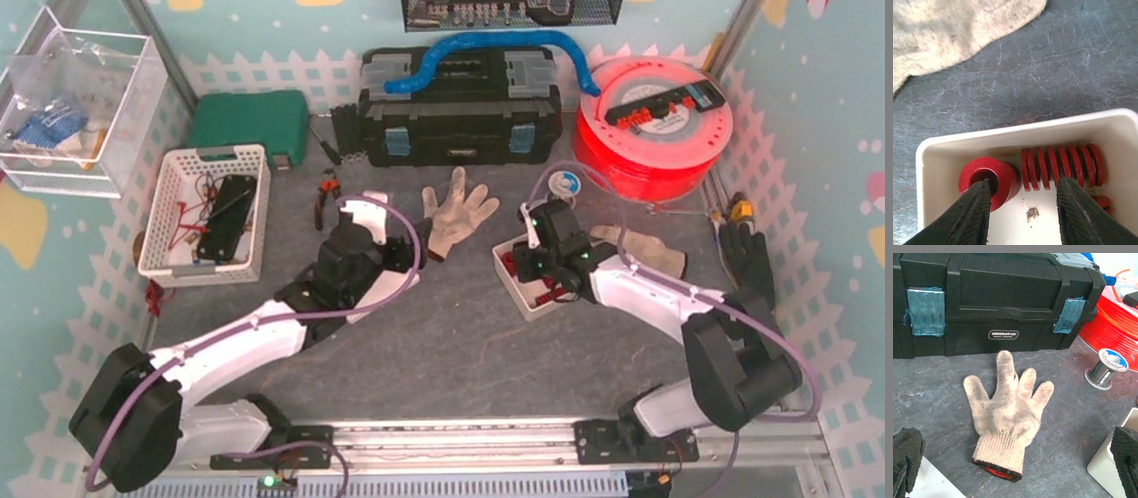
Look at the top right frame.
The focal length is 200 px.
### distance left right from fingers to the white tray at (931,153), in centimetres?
Left: 4.8 centimetres

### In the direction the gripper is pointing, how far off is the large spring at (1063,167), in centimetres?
3.1 centimetres

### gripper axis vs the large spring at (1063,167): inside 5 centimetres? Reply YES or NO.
YES

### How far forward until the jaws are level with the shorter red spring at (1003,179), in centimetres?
1.1 centimetres

